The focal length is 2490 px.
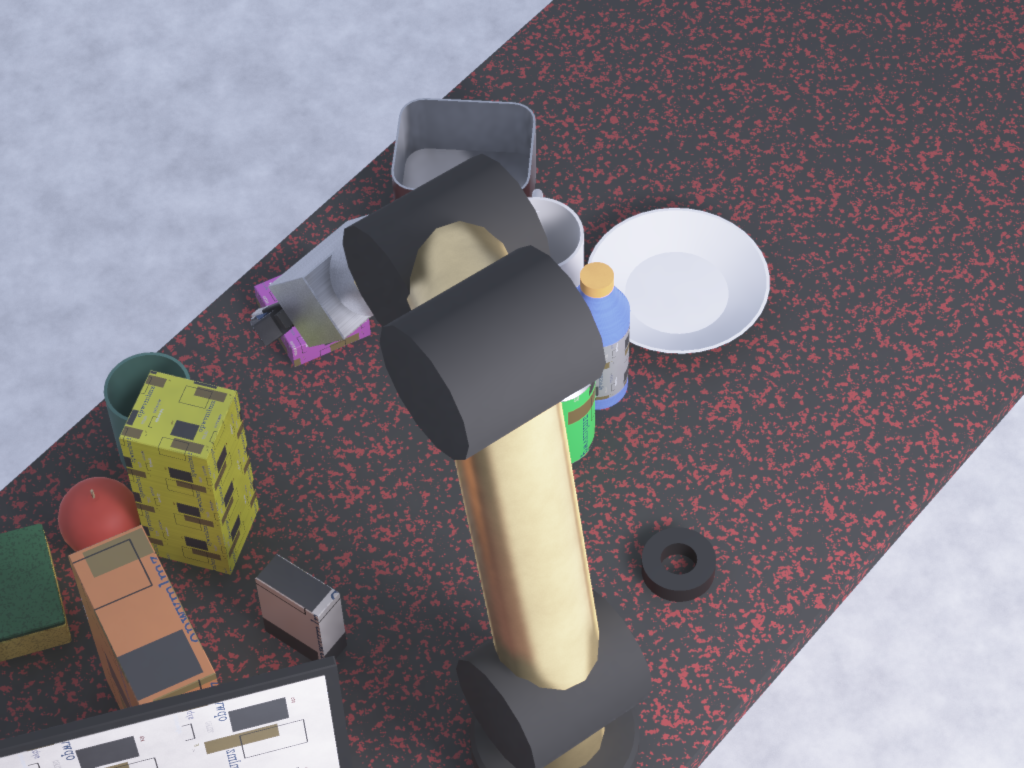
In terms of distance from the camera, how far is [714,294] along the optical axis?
2359 mm

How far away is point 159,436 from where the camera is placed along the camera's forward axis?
2.06 m

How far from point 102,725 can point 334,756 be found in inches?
7.41

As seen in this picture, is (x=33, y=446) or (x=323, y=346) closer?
(x=323, y=346)

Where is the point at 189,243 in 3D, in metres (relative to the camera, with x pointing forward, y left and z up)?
(3.353, 0.434, 0.189)

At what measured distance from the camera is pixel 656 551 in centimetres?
217.7

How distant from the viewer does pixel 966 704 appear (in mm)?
2930

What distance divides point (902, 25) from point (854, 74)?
8.6 centimetres

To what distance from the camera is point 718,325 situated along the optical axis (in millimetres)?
2333

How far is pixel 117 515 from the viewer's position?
85.14 inches

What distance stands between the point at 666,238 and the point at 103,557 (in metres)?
0.69

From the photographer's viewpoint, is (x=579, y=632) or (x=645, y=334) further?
(x=645, y=334)

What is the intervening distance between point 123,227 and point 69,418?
316 mm

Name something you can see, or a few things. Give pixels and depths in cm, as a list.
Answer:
- box (138, 622): 193.3 cm

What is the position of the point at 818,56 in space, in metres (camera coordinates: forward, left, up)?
(2.538, -0.312, 0.333)

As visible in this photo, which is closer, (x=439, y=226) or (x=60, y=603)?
(x=439, y=226)

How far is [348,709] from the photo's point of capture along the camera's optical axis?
2.11 meters

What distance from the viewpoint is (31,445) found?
3.17m
